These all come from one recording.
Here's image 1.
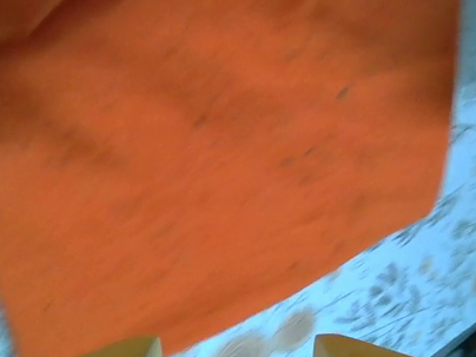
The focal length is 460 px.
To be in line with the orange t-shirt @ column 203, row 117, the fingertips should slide 1.2 cm left.
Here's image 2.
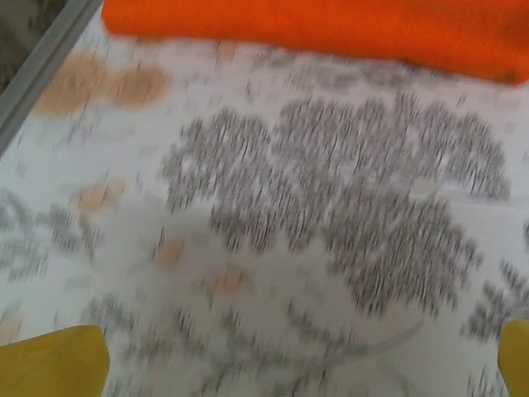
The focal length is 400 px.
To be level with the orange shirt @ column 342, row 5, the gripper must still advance 14.1 cm.
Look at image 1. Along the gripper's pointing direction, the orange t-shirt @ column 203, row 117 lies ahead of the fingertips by 9.4 cm.
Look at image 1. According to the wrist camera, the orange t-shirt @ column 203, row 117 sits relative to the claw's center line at 2.1 cm up.
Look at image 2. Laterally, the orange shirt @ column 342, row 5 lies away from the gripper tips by 2.1 cm right.
